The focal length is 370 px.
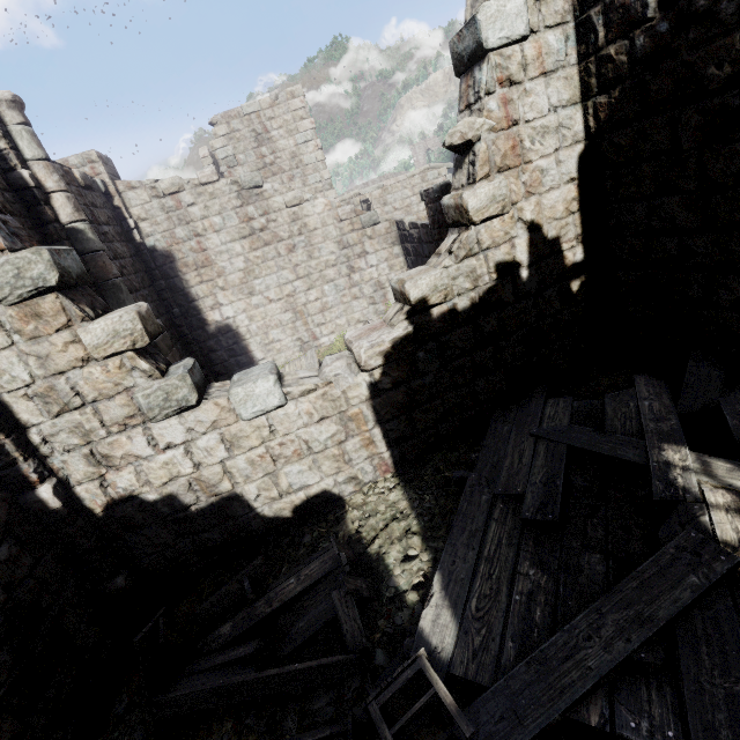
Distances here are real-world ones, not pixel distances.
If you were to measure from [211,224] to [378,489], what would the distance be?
36.1 feet

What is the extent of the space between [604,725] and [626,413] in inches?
140

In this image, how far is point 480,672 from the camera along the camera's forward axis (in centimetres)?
305

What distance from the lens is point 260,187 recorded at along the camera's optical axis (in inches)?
495

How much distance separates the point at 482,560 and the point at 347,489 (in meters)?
2.57

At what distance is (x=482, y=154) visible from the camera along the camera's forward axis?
5062 millimetres

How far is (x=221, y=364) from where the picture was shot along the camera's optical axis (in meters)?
13.9

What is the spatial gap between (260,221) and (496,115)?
978 cm

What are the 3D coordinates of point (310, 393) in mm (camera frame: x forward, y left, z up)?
(5340, 859, -342)

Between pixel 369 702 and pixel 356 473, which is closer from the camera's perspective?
pixel 369 702

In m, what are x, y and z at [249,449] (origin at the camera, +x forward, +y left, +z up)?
(5.34, 1.74, -1.14)

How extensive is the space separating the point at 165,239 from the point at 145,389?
970 centimetres

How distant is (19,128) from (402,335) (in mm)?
8453

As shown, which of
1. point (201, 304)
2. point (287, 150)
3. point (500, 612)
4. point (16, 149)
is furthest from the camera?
point (287, 150)

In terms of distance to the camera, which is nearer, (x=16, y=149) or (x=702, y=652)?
(x=702, y=652)

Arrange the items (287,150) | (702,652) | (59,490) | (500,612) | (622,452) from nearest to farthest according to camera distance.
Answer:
(702,652) → (500,612) → (622,452) → (59,490) → (287,150)

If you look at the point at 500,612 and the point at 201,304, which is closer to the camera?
the point at 500,612

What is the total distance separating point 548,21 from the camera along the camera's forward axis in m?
4.82

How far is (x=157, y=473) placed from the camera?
511 centimetres

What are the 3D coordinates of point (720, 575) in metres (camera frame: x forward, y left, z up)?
(2.86, -2.71, -1.58)

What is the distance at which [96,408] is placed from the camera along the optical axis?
15.4 ft

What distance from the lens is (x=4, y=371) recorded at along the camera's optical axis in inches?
171

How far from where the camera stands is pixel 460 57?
16.9ft
